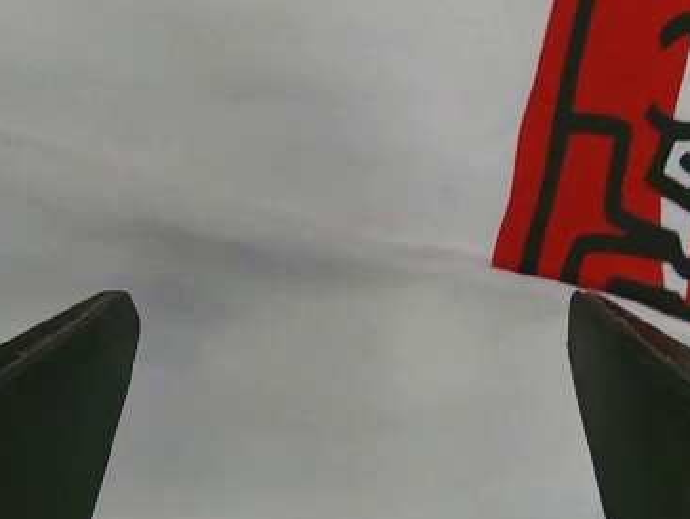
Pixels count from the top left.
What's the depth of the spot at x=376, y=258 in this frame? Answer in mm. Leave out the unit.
231

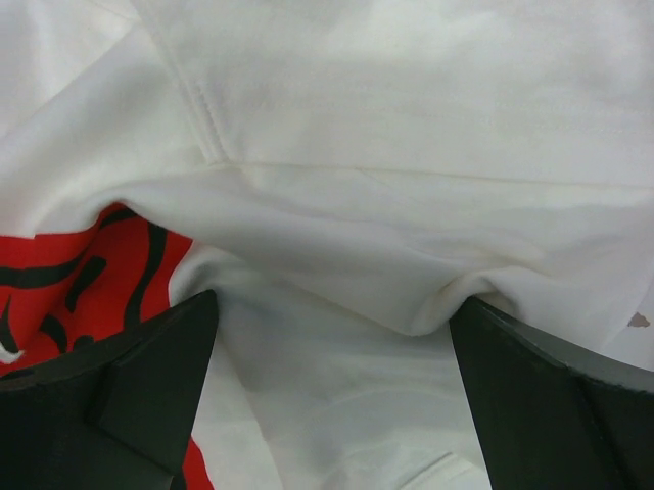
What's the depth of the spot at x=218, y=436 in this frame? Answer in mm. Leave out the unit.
168

